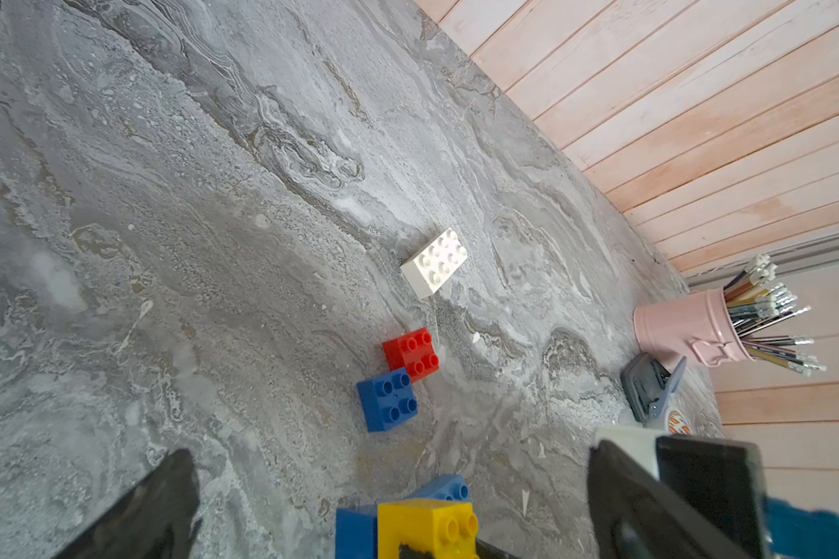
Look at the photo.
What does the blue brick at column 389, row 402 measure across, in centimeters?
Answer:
3.5cm
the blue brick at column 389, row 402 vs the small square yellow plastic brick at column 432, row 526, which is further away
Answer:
the blue brick
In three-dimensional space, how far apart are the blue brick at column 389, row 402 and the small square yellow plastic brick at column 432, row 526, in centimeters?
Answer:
9.1cm
